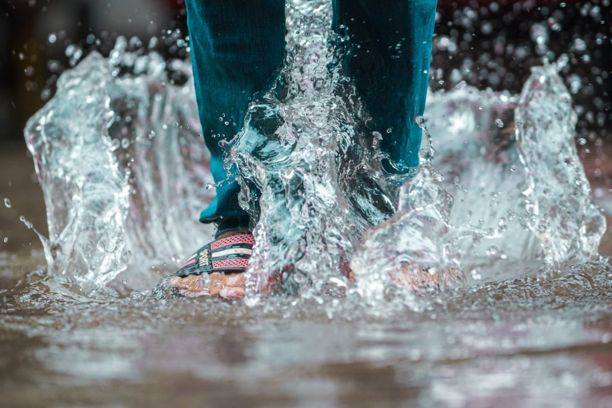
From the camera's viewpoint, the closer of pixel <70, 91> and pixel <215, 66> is pixel <215, 66>.
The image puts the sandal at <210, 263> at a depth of 1.37 meters.
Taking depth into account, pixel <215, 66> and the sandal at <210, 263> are 0.24 meters apart.
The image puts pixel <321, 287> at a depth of 1.29 meters.
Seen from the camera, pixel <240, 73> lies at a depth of 1.41 meters.
